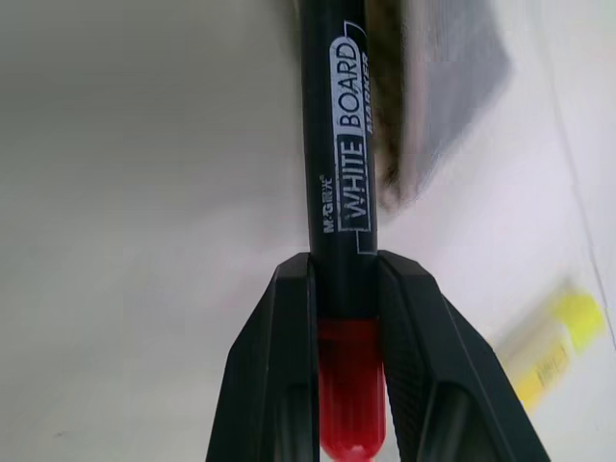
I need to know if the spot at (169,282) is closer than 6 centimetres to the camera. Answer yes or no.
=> no
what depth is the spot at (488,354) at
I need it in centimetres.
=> approximately 6.4 centimetres
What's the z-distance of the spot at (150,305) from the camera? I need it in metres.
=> approximately 0.120 metres
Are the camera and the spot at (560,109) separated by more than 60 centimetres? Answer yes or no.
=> no
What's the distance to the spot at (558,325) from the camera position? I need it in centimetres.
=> approximately 24.5 centimetres
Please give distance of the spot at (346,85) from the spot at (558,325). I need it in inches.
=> approximately 9.5 inches
